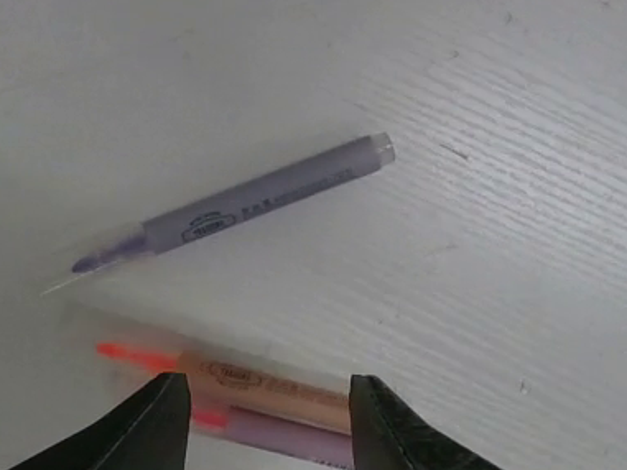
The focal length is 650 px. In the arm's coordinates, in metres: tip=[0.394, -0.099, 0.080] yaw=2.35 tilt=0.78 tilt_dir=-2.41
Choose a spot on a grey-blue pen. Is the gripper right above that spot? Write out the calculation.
Grey-blue pen: at (359, 158)
Spot straight below the gripper: (267, 345)
Offset right in the picture ≈ 0.029 m
Offset up in the picture ≈ 0.060 m
Picture right, in the arm's axes = (cos(yaw), sin(yaw)) = (cos(2.35), sin(2.35)) = (-0.703, 0.711)
Picture up, in the arm's axes = (-sin(yaw), cos(yaw)) = (-0.711, -0.703)
Move = offset right · picture right + offset up · picture up = 0.029 · (-0.703, 0.711) + 0.060 · (-0.711, -0.703) = (-0.063, -0.022) m
Target = tip + move = (0.394, -0.099) + (-0.063, -0.022) = (0.331, -0.121) m
Distance to move = √((-0.063)² + (-0.022)²) = 0.067 m
Lined up (within 0.02 m)? 0.067 ≥ 0.02, so no
